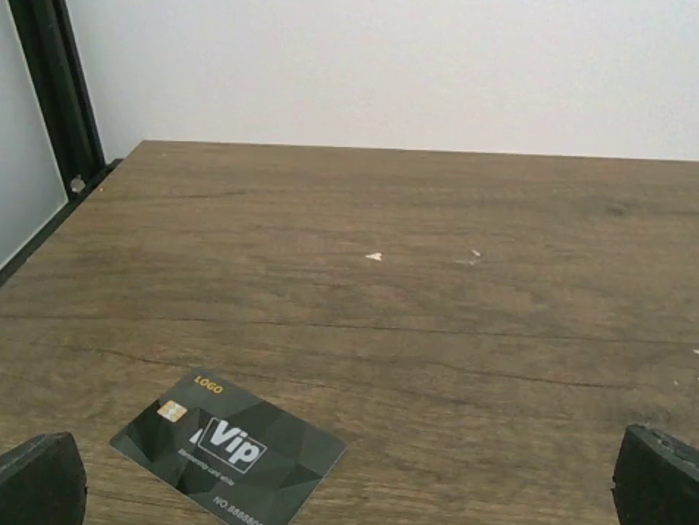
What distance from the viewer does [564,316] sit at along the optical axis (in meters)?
0.309

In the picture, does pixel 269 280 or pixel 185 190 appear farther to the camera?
pixel 185 190

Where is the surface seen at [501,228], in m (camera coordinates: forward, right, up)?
(0.384, 0.101, 0.023)

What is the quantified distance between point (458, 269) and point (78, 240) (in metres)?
0.245

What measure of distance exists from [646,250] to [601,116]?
146mm

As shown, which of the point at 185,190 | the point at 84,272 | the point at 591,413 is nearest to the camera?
the point at 591,413

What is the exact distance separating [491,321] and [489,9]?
9.69 inches

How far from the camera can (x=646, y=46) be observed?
1.395 ft

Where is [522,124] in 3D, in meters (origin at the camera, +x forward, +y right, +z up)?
(0.467, 0.140, 0.112)

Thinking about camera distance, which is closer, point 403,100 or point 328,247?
point 328,247

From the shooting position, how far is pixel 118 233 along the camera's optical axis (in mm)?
380

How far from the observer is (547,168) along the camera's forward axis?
18.12 inches

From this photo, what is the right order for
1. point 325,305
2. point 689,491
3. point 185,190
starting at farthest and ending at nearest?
point 185,190, point 325,305, point 689,491

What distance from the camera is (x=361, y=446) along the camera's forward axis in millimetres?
240

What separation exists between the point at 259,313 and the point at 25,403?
117 mm

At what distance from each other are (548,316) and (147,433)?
8.19 inches

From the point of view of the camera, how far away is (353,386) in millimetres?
268

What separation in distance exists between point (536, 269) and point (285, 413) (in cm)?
17.9

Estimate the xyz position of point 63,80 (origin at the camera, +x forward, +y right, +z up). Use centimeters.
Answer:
(45.2, -22.8, 14.5)

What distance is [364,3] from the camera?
42.5 cm

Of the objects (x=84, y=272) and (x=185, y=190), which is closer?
(x=84, y=272)

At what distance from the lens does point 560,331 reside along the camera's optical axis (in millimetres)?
300

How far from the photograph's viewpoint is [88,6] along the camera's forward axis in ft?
1.454
